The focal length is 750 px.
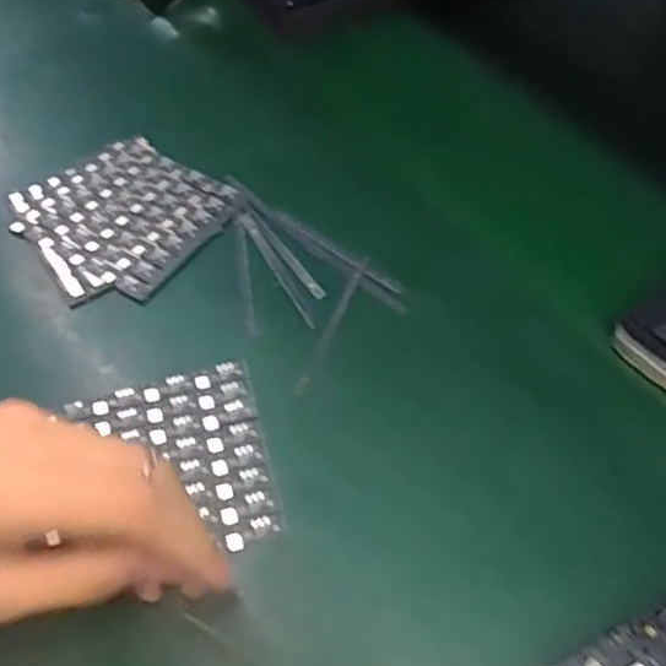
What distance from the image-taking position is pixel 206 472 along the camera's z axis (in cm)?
34.2

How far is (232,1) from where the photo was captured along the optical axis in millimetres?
551

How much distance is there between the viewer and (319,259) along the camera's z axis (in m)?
0.415

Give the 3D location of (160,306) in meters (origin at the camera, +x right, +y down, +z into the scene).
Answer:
(-0.093, -0.014, 0.403)

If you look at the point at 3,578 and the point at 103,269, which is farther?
the point at 103,269

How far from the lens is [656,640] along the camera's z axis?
264mm

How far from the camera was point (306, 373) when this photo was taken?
1.220 ft

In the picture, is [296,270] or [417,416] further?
[296,270]

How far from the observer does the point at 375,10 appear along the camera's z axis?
1.755 ft

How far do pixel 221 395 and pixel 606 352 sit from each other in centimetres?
19.2

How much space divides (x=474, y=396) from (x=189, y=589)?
0.157m

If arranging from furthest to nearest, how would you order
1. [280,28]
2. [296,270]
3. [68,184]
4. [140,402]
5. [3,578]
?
[280,28]
[68,184]
[296,270]
[140,402]
[3,578]

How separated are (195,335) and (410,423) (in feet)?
0.393

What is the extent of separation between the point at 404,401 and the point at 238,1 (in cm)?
34.9

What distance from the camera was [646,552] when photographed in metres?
0.293

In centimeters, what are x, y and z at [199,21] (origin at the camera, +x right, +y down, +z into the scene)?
(-9.8, -22.9, 55.2)

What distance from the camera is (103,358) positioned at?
0.383 meters

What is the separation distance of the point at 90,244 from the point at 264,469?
178 millimetres

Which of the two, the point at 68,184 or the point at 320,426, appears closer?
the point at 320,426

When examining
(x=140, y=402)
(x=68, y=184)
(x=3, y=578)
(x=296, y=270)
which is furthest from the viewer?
(x=68, y=184)

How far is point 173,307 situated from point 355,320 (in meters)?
0.097

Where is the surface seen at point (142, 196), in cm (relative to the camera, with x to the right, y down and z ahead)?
(-11.4, -8.1, 45.0)

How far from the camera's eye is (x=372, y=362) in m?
0.375
